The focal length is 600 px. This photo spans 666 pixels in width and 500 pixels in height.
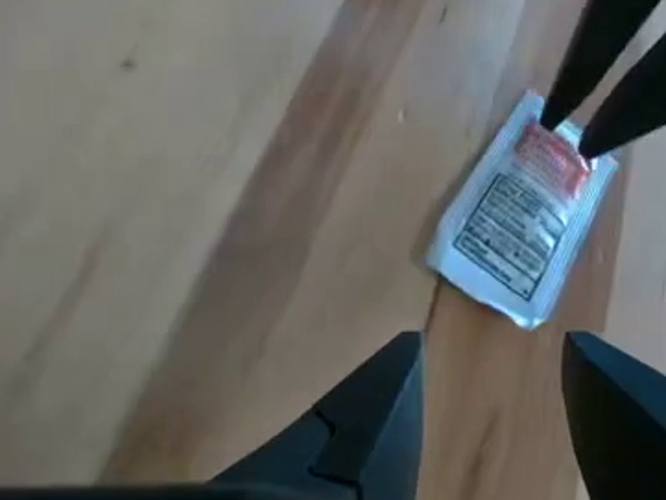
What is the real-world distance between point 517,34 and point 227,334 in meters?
0.114

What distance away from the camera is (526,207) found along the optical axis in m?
0.143

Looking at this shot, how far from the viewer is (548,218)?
14.3 centimetres

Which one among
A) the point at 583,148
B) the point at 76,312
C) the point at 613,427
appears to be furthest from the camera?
the point at 583,148

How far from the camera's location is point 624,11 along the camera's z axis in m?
0.130

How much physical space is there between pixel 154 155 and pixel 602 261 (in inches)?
4.20

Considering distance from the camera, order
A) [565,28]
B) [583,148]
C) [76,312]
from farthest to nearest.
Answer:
1. [565,28]
2. [583,148]
3. [76,312]

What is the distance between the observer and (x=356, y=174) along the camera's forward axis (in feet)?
0.444

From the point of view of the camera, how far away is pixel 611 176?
15.4cm

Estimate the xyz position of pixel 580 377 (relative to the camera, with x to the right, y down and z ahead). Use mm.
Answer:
(38, 20, 88)

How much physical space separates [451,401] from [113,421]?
6.3 cm

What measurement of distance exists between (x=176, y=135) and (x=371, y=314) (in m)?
0.054

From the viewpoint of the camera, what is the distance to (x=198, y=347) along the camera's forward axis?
118mm

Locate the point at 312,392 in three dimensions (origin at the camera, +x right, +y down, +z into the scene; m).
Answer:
(-0.004, 0.028, 0.120)

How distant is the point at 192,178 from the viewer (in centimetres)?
12.6

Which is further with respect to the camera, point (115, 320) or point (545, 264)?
point (545, 264)

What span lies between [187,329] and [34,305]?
0.025 metres

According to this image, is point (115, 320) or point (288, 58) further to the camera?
point (288, 58)

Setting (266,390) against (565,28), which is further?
(565,28)

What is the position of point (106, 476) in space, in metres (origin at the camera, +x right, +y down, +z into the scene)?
(-0.037, 0.038, 0.109)

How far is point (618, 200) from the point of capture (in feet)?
0.499

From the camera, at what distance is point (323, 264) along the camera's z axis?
0.419ft

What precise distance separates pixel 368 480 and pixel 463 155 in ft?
0.325
